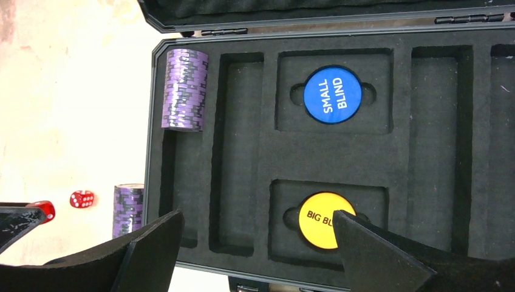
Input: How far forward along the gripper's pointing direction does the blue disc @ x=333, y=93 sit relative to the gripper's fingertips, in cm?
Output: The blue disc @ x=333, y=93: 11.5 cm.
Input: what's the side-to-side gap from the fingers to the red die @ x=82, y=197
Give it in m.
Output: 0.209 m to the left to line up with the red die @ x=82, y=197.
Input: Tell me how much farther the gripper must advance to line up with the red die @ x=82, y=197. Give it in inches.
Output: Something like 4.3 in.
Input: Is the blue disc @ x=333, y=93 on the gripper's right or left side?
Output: I'm going with right.
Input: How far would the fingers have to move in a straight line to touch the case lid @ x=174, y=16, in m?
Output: Distance is 0.204 m.
